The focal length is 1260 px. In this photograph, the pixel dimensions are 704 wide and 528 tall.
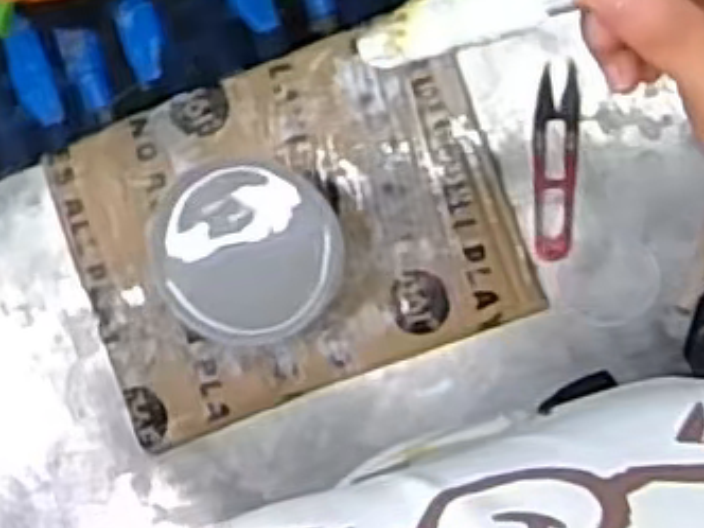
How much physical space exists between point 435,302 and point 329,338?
60 mm

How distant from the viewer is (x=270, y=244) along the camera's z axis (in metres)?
0.632

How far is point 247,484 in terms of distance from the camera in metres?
0.696

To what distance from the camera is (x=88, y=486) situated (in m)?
0.700

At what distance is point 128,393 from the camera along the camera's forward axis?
69.5 cm

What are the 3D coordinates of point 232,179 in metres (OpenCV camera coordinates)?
(-0.060, -0.043, 0.635)

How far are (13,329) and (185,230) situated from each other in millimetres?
152

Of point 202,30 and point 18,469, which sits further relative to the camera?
point 202,30

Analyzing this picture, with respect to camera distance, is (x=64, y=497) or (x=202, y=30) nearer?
(x=64, y=497)

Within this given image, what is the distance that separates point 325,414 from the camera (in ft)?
2.280

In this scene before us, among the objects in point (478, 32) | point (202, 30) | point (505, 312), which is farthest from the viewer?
point (202, 30)

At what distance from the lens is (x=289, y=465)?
2.277ft

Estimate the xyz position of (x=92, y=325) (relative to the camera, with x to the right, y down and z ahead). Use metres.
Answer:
(-0.146, 0.035, 0.701)

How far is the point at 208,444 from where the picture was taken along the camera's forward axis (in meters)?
0.698

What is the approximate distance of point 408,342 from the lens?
2.258ft

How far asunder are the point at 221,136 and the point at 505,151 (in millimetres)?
154

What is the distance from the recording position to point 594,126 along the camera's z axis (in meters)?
0.688

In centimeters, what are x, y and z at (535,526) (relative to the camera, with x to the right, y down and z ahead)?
(4.6, 6.7, 32.6)

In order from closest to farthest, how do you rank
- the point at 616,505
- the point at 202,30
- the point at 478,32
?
the point at 616,505, the point at 478,32, the point at 202,30

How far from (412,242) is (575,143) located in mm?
101

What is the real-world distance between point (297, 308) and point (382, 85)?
13.3 cm

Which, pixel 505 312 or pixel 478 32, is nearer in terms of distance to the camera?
pixel 478 32

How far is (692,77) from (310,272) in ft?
1.002
